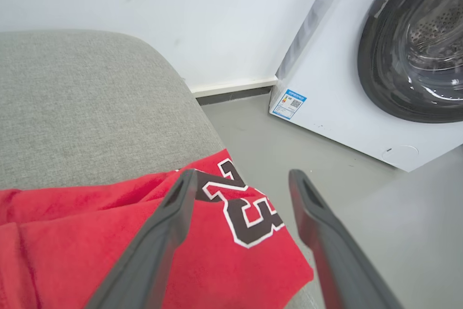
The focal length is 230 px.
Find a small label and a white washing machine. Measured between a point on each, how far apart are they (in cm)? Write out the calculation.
Small label: at (288, 103), depth ≈ 76.2 cm
White washing machine: at (340, 117), depth ≈ 75.2 cm
Difference in the image plane ≈ 17.4 cm
Depth difference = 76.2 - 75.2 = 1.0 cm
Distance = sqrt(difference in the image plane^2 + depth difference^2) = sqrt(17.4^2 + 1.0^2) = 17.4 cm
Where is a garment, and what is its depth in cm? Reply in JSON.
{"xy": [93, 250], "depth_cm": 12.5}
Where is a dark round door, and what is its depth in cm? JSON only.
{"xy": [450, 51], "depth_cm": 53.8}
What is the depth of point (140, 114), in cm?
22.4
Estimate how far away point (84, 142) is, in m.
0.19
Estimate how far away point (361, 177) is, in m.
0.82
